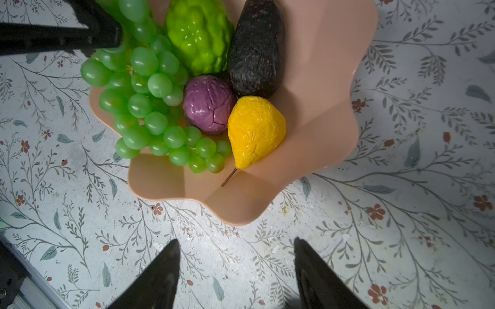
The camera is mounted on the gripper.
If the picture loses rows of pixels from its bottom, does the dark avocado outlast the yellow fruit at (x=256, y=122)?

Yes.

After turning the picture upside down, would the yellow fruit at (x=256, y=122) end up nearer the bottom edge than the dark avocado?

No.

